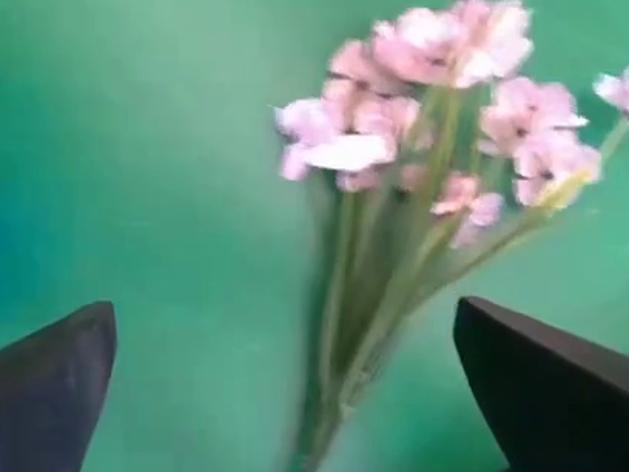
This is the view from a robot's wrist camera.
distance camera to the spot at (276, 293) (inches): 8
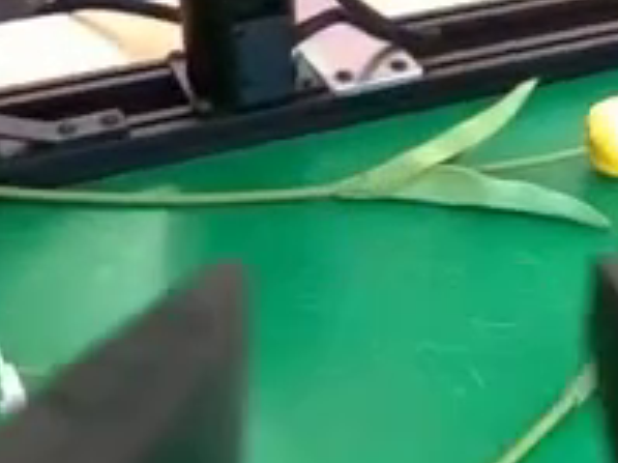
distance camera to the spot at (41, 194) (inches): 18
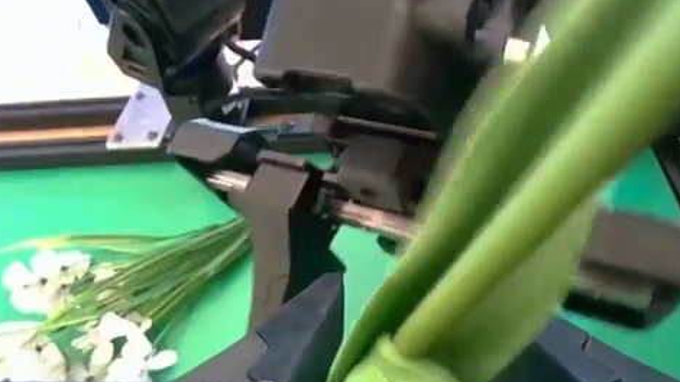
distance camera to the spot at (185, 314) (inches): 12
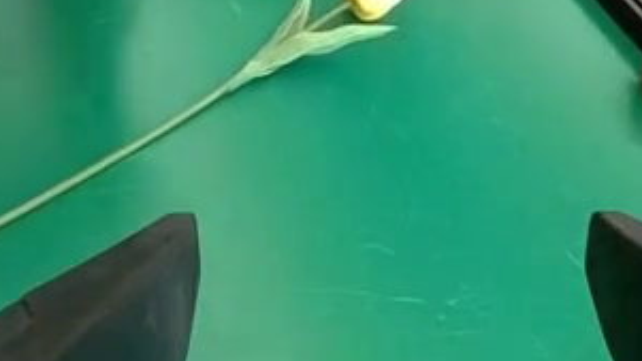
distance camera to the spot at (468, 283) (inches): 15
